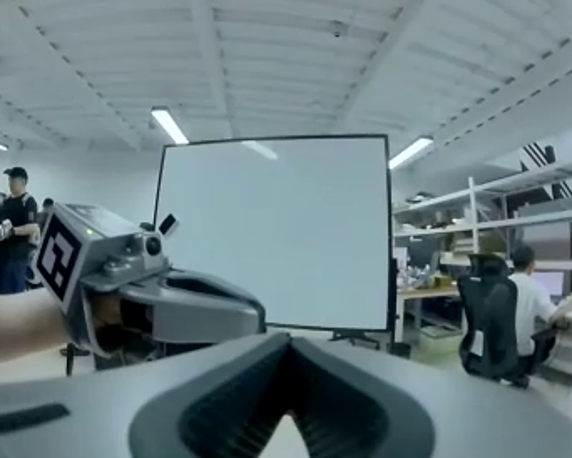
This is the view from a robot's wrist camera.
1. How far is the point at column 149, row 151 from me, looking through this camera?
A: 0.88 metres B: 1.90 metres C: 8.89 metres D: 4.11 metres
D: 4.11 metres
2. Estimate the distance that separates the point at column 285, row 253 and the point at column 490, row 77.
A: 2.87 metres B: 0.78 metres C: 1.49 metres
A: 2.87 metres
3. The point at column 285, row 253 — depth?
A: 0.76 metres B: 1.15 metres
B: 1.15 metres
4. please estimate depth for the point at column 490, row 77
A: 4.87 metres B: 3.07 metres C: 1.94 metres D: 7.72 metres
C: 1.94 metres
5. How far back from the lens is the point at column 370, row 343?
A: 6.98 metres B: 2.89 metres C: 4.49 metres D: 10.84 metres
B: 2.89 metres
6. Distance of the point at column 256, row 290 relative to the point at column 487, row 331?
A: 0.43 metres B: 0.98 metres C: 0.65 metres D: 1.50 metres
D: 1.50 metres
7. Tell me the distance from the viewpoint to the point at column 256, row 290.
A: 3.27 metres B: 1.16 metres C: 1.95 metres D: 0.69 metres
B: 1.16 metres
